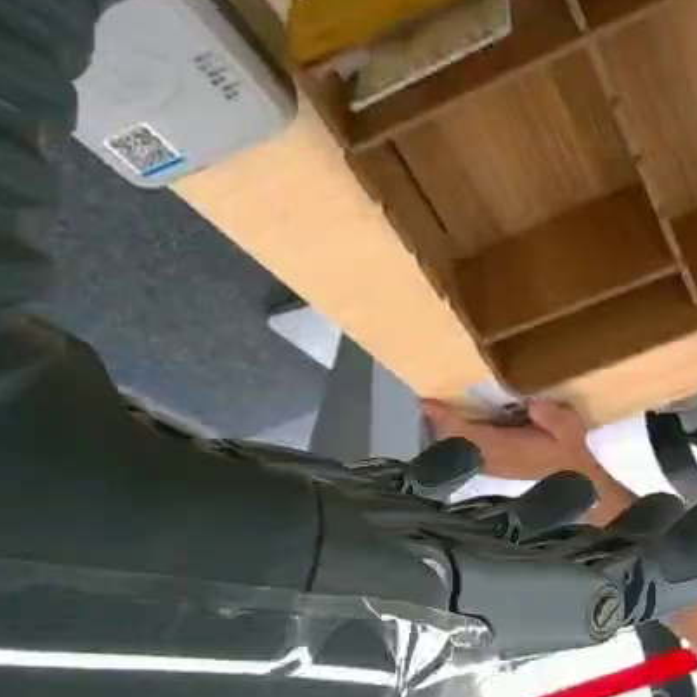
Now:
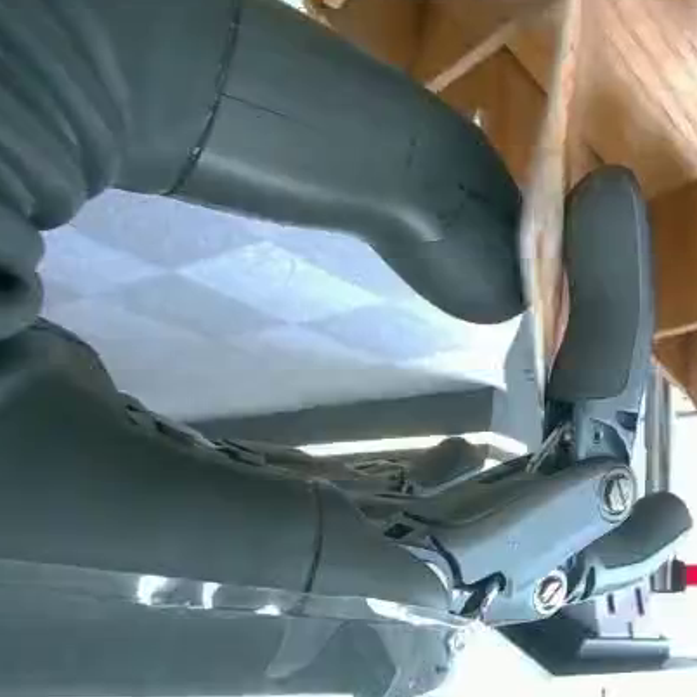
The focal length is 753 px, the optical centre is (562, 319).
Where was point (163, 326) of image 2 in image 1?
out of view
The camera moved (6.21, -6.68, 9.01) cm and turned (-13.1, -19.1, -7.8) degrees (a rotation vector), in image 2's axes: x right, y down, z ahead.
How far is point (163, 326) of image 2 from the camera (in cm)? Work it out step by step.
Match in image 1: out of view, so can't triangulate
Depth ~ 303.3 cm
